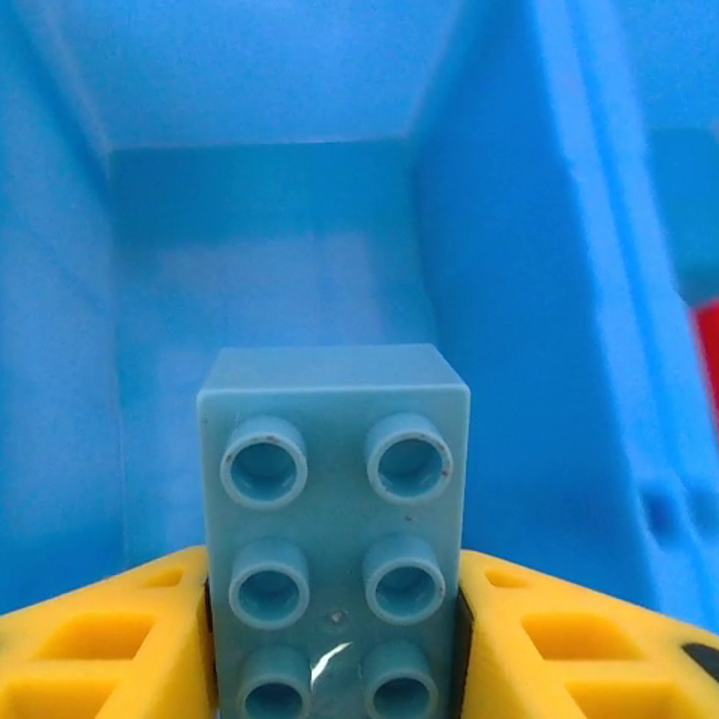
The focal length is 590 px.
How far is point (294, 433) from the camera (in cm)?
6.9
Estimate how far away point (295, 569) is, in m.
0.07
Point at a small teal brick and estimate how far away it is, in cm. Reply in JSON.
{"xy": [336, 445], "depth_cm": 7.1}
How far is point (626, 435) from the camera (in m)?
0.12
